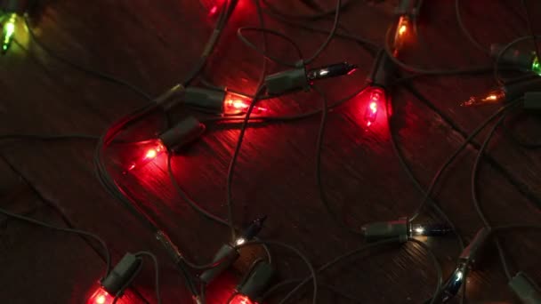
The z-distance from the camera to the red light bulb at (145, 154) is 41 centimeters.
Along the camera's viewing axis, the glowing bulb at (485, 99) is 40 centimeters out.
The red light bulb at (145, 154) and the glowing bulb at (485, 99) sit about 15 centimeters from each other.
